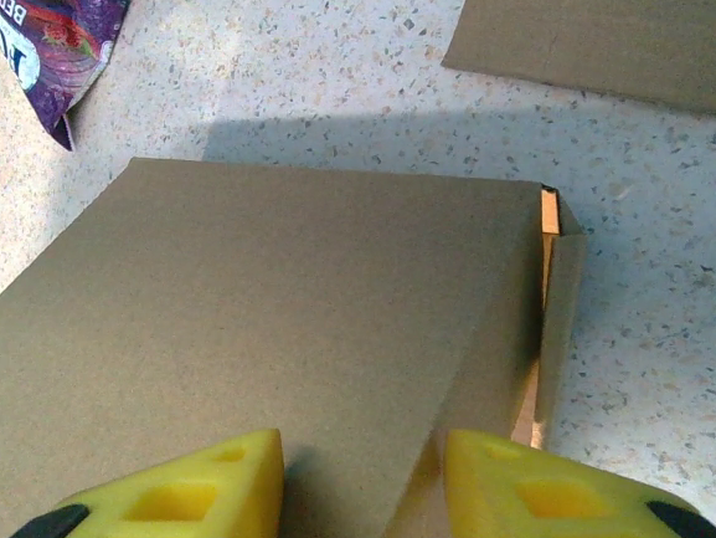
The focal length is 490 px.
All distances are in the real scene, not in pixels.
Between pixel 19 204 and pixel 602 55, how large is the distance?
1.431ft

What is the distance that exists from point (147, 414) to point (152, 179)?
0.122m

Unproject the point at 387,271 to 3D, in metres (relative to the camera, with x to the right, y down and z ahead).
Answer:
(0.008, 0.001, 0.127)

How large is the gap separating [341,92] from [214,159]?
85mm

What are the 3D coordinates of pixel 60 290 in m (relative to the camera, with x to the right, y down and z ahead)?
(-0.108, 0.008, 0.174)

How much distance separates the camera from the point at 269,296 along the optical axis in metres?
0.135

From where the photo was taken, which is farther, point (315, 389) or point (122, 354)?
point (122, 354)

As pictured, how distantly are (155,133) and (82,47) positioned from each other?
88 mm

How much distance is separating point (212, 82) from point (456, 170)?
5.86 inches

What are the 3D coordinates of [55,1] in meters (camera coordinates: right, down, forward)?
(-0.187, -0.165, 0.297)

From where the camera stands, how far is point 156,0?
0.281 meters

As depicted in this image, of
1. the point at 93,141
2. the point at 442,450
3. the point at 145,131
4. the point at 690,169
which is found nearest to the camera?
the point at 442,450

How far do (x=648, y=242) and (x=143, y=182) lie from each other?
0.636ft

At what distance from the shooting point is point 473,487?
0.072 metres

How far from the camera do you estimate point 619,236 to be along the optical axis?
0.144 meters

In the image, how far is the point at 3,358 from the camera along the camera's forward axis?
6.28 inches

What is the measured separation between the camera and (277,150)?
0.740 feet

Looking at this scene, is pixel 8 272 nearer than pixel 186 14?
No

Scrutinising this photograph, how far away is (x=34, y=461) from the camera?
0.126 meters

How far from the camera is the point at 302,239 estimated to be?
147 mm

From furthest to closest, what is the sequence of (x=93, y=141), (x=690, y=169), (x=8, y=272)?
(x=8, y=272)
(x=93, y=141)
(x=690, y=169)

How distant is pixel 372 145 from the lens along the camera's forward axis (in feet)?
0.639

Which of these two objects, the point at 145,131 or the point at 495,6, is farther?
the point at 145,131
